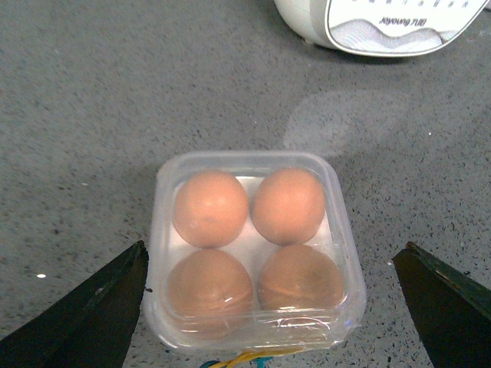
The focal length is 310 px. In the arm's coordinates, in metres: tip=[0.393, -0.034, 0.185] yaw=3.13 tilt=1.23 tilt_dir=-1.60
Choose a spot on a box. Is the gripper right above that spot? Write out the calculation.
Box: pixel (309, 329)
Going straight down, the gripper lands at: (258, 303)
Error right in the picture ≈ 0.020 m
Error up in the picture ≈ -0.012 m
Picture right, in the arm's axes = (cos(yaw), sin(yaw)) = (cos(3.13), sin(3.13)) = (-1.000, 0.012)
Picture up, in the arm's axes = (-sin(yaw), cos(yaw)) = (-0.012, -1.000)
Move = error right × picture right + error up × picture up = 0.020 × (-1.000, 0.012) + (-0.012) × (-0.012, -1.000) = (-0.020, 0.012) m
New position = tip + move = (0.393, -0.034) + (-0.020, 0.012) = (0.373, -0.022) m
Distance to move = √((-0.020)² + 0.012²) = 0.023 m
Lined up (within 0.02 m)? 0.023 ≥ 0.02, so no
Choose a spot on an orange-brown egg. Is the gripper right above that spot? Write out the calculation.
Orange-brown egg: pixel (210, 203)
Going straight down, the gripper lands at: (258, 303)
Error right in the picture ≈ -0.024 m
Error up in the picture ≈ 0.041 m
Picture right, in the arm's axes = (cos(yaw), sin(yaw)) = (cos(3.13), sin(3.13)) = (-1.000, 0.012)
Picture up, in the arm's axes = (-sin(yaw), cos(yaw)) = (-0.012, -1.000)
Move = error right × picture right + error up × picture up = -0.024 × (-1.000, 0.012) + 0.041 × (-0.012, -1.000) = (0.024, -0.041) m
New position = tip + move = (0.393, -0.034) + (0.024, -0.041) = (0.417, -0.075) m
Distance to move = √(0.024² + (-0.041)²) = 0.048 m
Lined up (within 0.02 m)? 0.048 ≥ 0.02, so no
